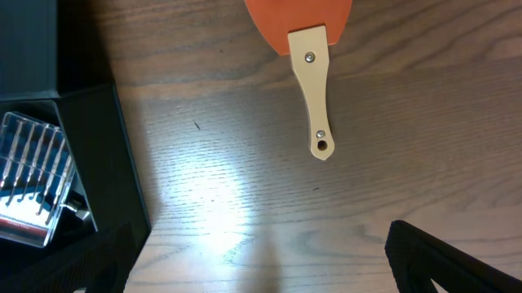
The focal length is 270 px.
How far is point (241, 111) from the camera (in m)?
0.271
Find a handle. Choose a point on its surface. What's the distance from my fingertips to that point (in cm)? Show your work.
Where the fingertips would meet: at (258, 242), depth ≈ 9.5 cm
Handle: at (307, 40), depth ≈ 23.2 cm
Ahead = object depth − fingertip depth = 23.2 − 9.5 = 13.7 cm
Right of the fingertips ≈ 4.3 cm
Down from the fingertips ≈ -12.7 cm
Distance = √(ahead² + right² + down²) = √(13.7² + 4.3² + (-12.7)²) = 19.2 cm
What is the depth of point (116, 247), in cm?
8.4
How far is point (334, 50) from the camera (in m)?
0.251
